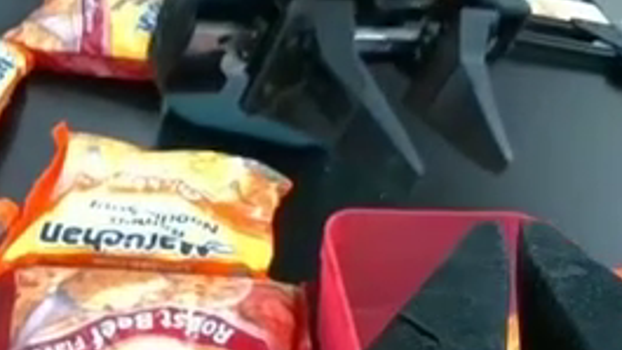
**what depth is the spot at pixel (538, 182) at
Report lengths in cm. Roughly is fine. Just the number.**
56

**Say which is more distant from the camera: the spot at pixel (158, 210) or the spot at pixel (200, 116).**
spot at pixel (200, 116)

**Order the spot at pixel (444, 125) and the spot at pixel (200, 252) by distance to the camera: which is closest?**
spot at pixel (444, 125)

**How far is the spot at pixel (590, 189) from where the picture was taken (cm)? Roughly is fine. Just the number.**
56

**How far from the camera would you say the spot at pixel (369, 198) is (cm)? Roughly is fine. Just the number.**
51

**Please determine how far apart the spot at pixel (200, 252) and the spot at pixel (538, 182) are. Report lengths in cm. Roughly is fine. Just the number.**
28

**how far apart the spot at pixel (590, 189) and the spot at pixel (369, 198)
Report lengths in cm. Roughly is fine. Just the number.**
18

